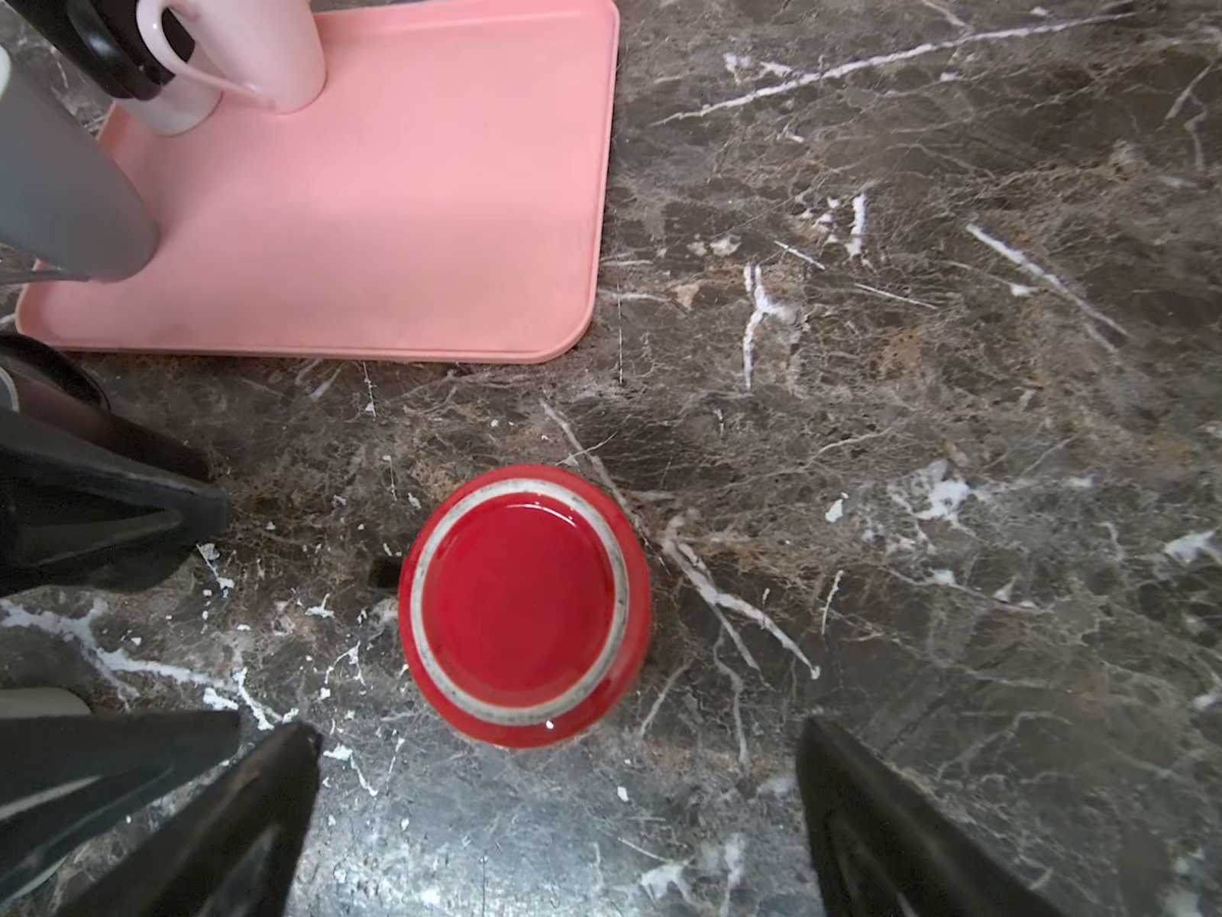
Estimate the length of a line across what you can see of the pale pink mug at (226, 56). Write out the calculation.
Physical size ≈ 10.5 cm
Edge pixels: (154, 56), (323, 56)
Size in the image = 323 - 154 = 169 px
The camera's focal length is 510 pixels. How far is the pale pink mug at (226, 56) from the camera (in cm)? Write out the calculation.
Depth = focal length · physical size / size in the image = 510 · 10.5 / 169 = 31.7 cm
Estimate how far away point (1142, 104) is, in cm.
27.8
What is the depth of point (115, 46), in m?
0.300
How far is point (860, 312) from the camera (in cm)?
26.4
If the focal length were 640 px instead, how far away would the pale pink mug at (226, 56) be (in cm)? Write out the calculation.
Depth = focal length · physical size / size in the image = 640 · 10.5 / 169 = 39.8 cm
